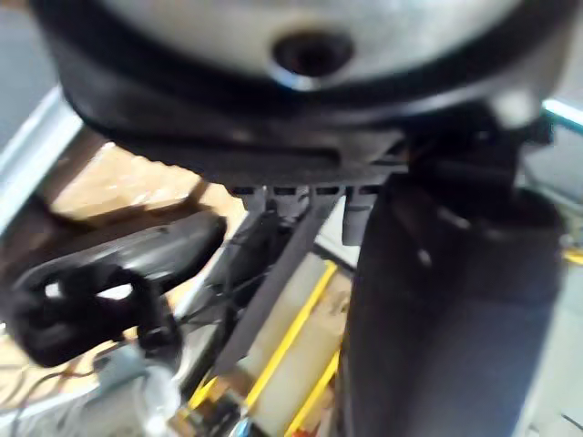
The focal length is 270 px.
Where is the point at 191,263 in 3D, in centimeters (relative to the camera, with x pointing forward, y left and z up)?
(48.0, 19.6, -5.4)

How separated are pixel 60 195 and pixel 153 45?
12.84 inches

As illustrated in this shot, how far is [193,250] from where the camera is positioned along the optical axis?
463 mm

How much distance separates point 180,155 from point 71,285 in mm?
381

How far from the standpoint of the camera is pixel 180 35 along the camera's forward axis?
43mm

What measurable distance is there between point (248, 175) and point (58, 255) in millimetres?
344

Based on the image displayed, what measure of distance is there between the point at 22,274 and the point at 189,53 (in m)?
0.365

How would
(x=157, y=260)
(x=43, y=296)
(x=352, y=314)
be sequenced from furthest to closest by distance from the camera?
(x=157, y=260), (x=43, y=296), (x=352, y=314)

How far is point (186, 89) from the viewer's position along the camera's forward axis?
48 mm

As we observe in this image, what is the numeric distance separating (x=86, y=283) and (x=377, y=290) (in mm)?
412

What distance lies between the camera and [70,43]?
0.141 feet

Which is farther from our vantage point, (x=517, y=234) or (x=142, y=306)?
(x=142, y=306)

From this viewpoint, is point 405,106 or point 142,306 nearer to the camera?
point 405,106

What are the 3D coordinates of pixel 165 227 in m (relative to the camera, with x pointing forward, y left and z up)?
(0.392, 0.198, 0.008)

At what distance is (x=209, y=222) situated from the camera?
46.7 cm

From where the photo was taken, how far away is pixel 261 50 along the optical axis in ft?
0.146

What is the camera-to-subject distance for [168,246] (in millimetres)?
413

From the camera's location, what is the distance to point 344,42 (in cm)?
4.3

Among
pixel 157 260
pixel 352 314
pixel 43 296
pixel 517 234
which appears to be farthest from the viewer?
pixel 157 260

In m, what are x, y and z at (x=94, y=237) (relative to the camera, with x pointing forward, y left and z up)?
(0.325, 0.249, -0.005)

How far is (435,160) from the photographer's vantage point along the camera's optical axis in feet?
0.159

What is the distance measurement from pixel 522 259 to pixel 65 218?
15.41 inches

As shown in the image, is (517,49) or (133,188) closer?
(517,49)
